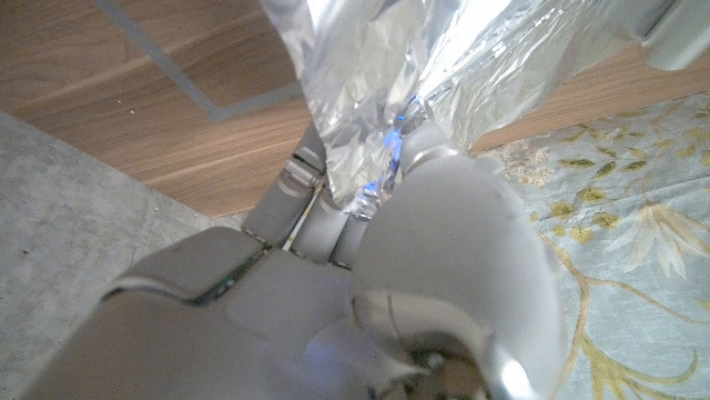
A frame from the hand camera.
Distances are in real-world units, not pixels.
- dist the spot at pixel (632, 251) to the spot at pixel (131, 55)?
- Approximately 686 mm.
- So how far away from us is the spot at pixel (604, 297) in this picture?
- Approximately 345 mm.
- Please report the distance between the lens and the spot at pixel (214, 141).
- Approximately 400 mm.
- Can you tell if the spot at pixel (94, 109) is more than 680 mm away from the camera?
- No.
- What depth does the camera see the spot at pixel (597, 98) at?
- Approximately 432 mm.
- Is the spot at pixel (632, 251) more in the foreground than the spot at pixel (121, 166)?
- Yes.
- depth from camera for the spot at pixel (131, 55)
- Approximately 277 mm.
